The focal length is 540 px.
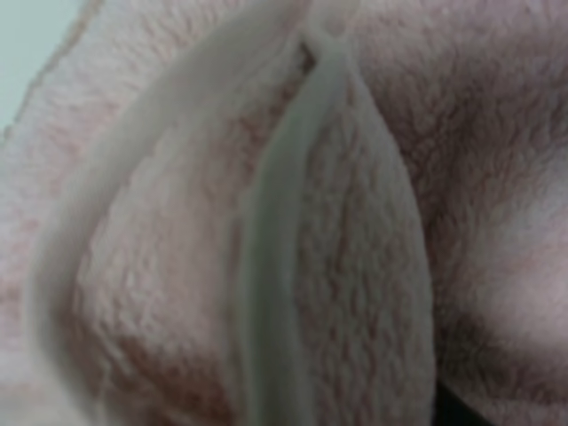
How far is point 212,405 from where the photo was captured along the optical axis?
8.4 centimetres

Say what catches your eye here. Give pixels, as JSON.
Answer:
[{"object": "towel", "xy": [354, 222]}]

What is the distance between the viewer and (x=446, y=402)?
3.29 inches
